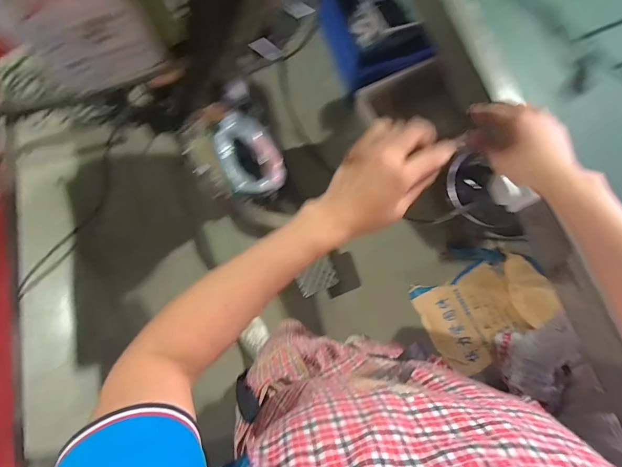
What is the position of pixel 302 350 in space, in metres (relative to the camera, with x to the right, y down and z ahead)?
(-0.012, 0.171, 0.519)

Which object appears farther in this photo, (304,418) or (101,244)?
(101,244)

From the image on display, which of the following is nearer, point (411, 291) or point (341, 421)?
point (341, 421)

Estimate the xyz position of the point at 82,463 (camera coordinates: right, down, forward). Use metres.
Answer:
(-0.141, 0.142, 0.219)

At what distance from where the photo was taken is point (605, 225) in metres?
0.348

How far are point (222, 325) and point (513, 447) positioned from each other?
0.765 feet

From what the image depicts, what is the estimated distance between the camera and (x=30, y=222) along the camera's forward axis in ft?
4.330

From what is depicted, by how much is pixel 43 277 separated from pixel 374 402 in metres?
1.531

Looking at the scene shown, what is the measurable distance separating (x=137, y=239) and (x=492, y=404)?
4.765ft

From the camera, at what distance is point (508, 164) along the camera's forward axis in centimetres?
41.0

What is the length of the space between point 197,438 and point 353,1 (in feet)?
5.567

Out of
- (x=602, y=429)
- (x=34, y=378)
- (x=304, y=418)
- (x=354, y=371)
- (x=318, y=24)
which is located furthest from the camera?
(x=318, y=24)

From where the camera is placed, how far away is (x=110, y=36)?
235 mm

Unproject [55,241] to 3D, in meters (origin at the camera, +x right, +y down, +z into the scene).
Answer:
(-1.030, 0.031, 1.432)

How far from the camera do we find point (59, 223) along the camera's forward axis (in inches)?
57.68

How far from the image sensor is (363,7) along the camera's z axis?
1515 mm

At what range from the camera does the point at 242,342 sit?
1.315 metres

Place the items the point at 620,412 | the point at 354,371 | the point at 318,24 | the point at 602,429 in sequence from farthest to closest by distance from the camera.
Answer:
the point at 318,24 → the point at 602,429 → the point at 620,412 → the point at 354,371

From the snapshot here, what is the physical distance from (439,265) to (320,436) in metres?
1.339

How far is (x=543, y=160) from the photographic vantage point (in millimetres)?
381

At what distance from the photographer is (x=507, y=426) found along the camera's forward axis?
0.220m

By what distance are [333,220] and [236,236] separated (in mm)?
1075
